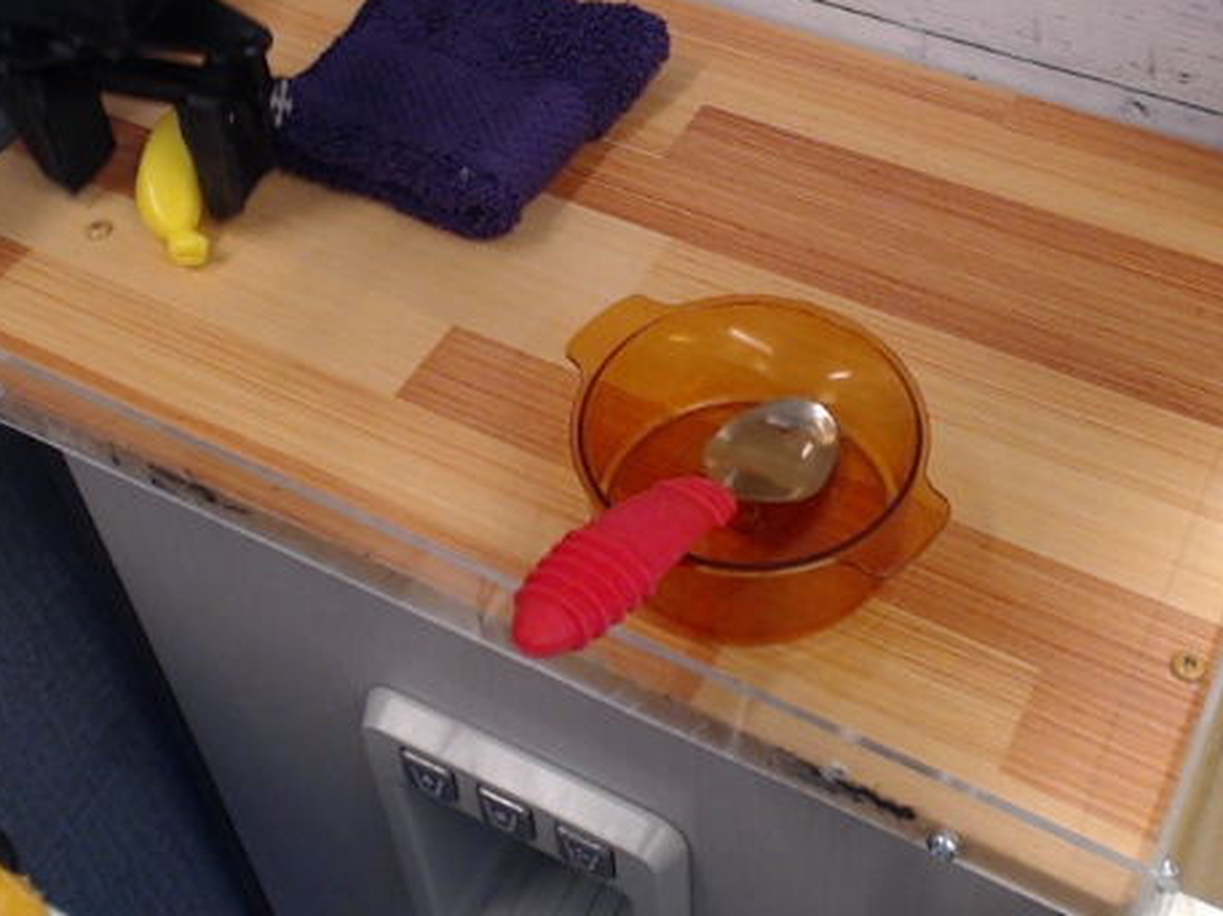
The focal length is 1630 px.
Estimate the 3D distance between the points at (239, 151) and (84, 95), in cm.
7.0
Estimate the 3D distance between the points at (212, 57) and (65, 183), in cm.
7.9
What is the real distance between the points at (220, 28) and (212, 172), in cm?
4.6
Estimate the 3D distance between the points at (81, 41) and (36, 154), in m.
0.060
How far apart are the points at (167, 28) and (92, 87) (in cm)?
4.1
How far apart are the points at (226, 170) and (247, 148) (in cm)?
2.0
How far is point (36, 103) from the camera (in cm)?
48.4
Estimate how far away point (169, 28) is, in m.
0.457
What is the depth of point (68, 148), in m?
0.504
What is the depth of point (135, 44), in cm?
45.4
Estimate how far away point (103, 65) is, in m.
0.476
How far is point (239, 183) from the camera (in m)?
0.482
